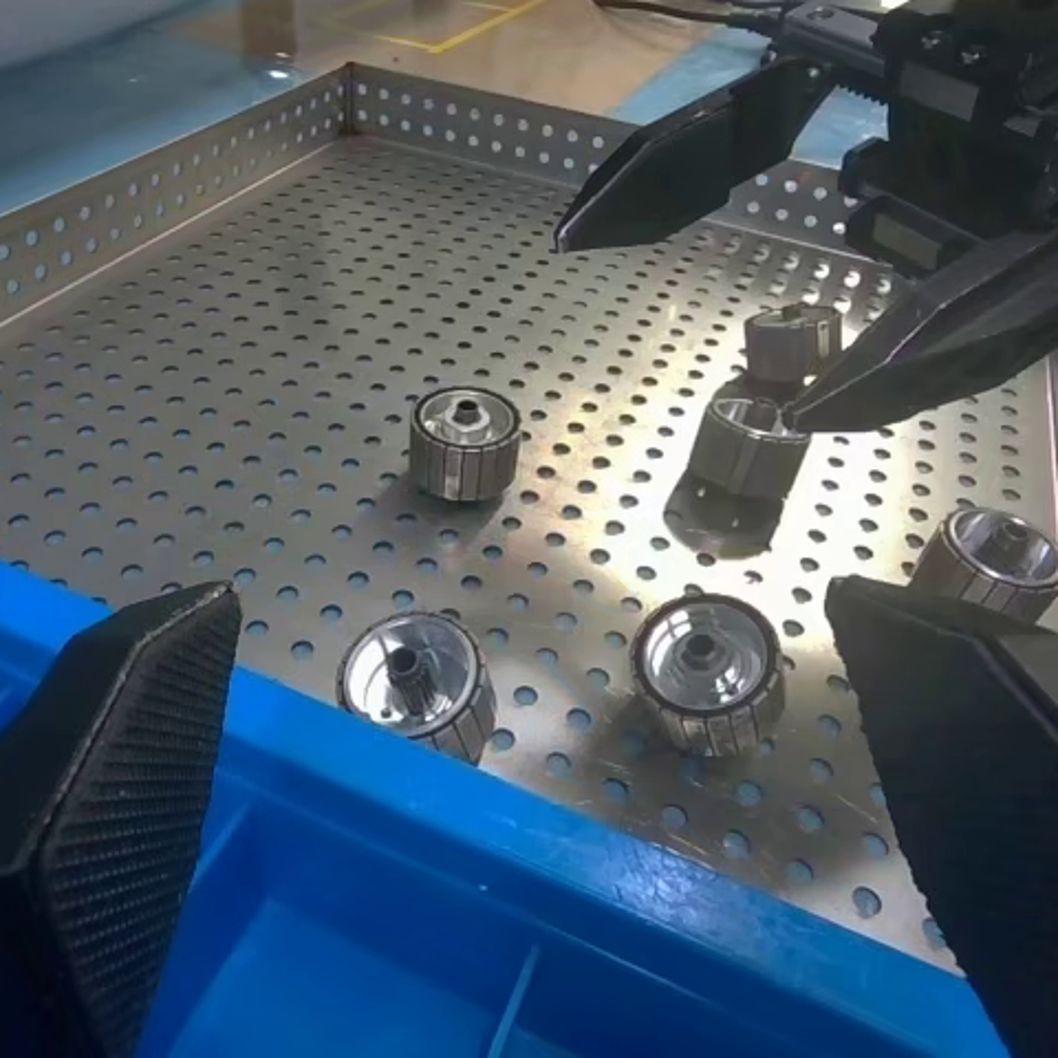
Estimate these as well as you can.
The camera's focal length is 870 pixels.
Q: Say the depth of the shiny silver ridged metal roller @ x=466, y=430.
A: Roughly 274 millimetres.
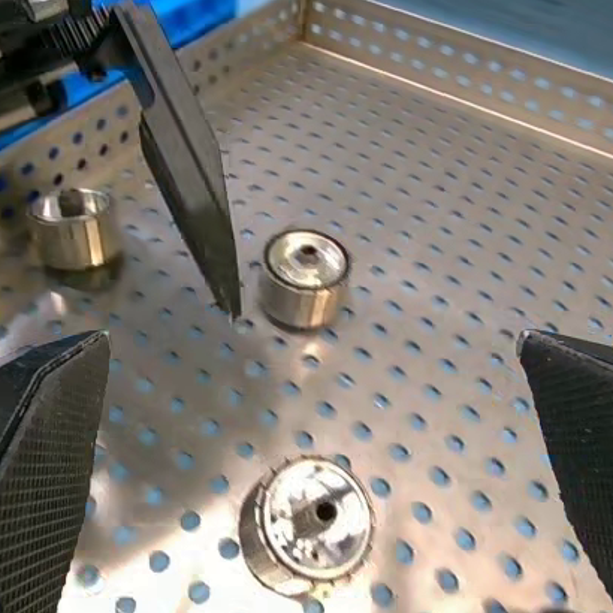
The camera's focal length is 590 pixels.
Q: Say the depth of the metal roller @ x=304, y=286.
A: Roughly 223 millimetres.
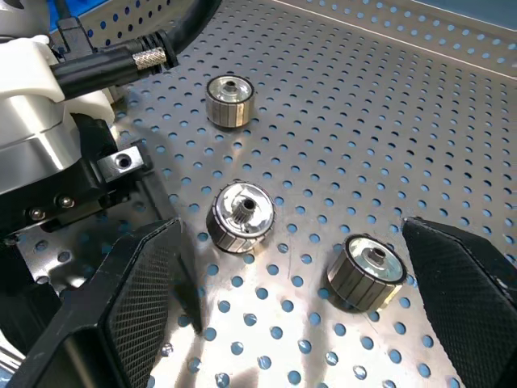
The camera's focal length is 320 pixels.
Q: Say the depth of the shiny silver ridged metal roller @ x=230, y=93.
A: Roughly 226 millimetres.
